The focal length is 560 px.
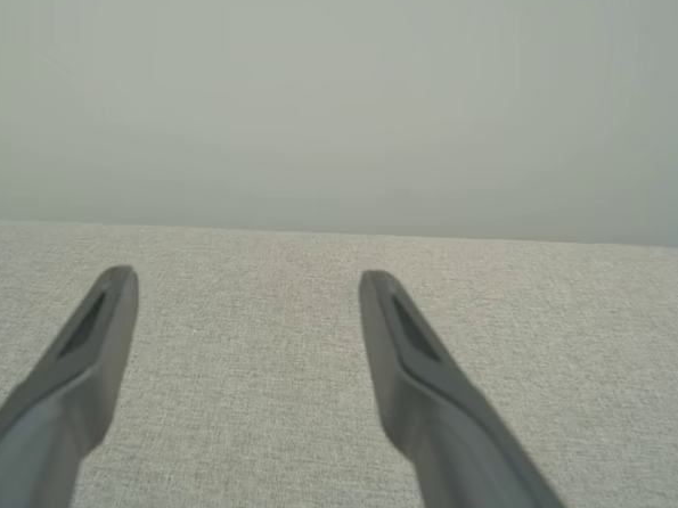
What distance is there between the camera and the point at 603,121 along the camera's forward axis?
0.610 m

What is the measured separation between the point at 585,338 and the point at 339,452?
178 millimetres

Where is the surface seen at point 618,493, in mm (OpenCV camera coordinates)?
(121, 105, 275)

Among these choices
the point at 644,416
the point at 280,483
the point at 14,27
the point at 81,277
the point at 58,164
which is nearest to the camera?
the point at 280,483

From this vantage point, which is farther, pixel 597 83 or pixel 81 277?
pixel 597 83

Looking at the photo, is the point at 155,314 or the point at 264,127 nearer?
the point at 155,314

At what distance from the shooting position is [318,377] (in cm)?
31.3

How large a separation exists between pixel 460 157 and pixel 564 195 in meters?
0.119

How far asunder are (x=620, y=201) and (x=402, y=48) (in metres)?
0.288

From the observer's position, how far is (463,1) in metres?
0.550

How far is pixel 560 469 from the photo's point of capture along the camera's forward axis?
11.06 inches

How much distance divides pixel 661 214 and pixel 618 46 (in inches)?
7.73

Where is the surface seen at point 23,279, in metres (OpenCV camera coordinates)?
(-0.225, 0.019, 0.369)

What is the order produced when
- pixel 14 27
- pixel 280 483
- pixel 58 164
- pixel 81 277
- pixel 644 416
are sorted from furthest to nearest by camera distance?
pixel 58 164 > pixel 14 27 > pixel 81 277 > pixel 644 416 > pixel 280 483

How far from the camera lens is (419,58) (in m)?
0.580

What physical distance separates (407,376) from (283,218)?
0.608 meters

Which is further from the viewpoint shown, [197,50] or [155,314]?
[197,50]

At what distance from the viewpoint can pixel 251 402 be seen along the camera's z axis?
0.292 meters

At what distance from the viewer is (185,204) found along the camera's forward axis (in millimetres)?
683

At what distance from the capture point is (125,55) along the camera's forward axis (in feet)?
1.912

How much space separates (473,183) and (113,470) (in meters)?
0.506

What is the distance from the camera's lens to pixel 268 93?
0.603 meters

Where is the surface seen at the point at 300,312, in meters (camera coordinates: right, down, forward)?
(-0.026, 0.038, 0.363)
